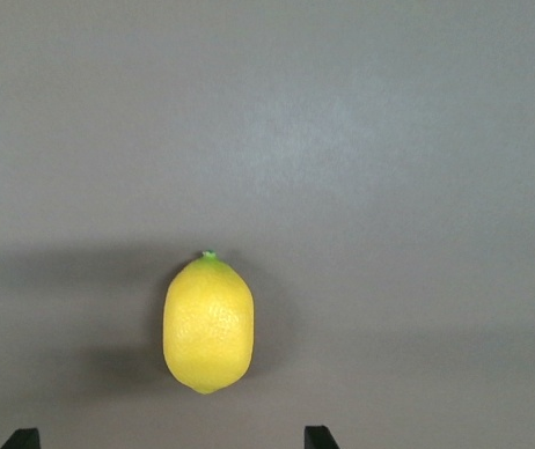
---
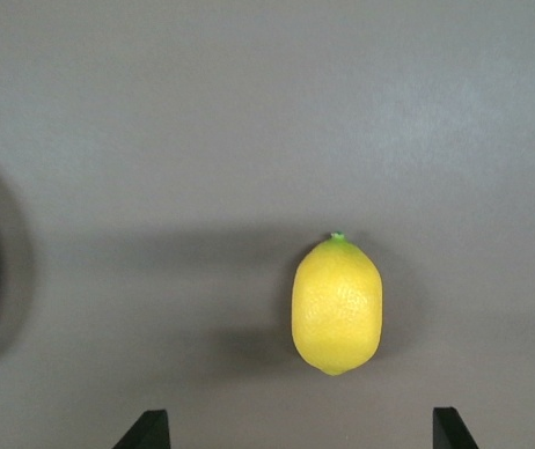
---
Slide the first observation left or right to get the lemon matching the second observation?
right
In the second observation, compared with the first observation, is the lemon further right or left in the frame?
right
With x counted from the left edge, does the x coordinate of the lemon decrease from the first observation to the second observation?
no
